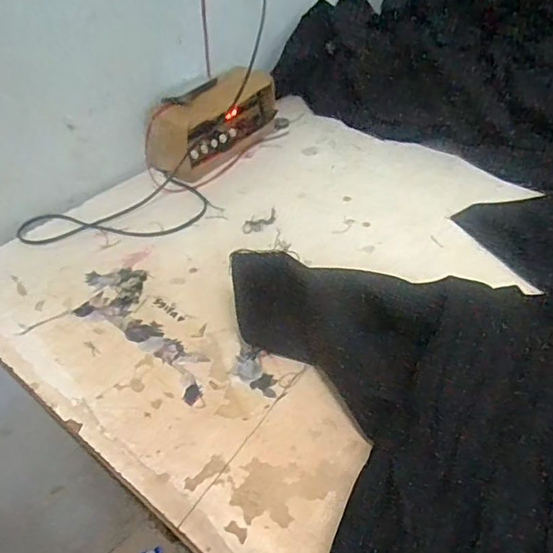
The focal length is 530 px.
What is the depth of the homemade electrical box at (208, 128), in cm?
72.3
